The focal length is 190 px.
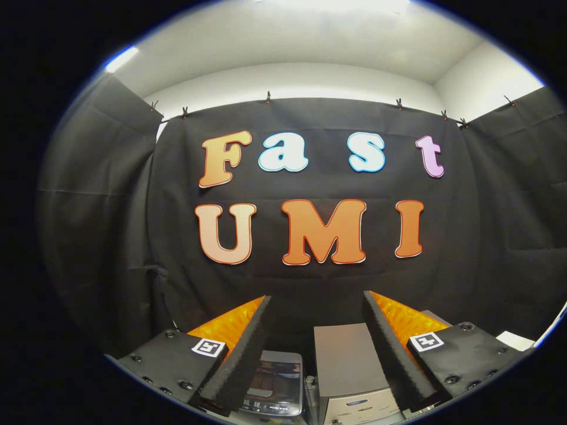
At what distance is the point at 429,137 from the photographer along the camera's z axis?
0.795 metres

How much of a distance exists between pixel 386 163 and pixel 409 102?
0.714 meters

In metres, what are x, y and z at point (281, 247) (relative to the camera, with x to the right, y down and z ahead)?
(-0.011, 0.173, 0.826)

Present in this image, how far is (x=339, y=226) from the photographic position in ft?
2.614

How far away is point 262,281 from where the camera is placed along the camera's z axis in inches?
32.34

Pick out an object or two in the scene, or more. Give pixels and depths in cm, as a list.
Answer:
- small grey appliance (346, 360): 30.2 cm

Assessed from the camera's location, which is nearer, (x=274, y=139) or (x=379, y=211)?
(x=379, y=211)

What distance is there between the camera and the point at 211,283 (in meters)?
0.869

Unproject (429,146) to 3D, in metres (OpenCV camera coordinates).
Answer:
(0.784, -0.440, 0.788)

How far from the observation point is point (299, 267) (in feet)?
2.635

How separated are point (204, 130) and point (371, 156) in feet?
3.163

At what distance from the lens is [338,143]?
86.3 centimetres

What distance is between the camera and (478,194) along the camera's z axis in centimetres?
69.3

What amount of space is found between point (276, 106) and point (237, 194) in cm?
62.1

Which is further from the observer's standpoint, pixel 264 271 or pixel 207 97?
pixel 207 97

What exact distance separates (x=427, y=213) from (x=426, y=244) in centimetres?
17.0

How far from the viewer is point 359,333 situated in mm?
412

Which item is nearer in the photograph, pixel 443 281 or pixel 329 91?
pixel 443 281
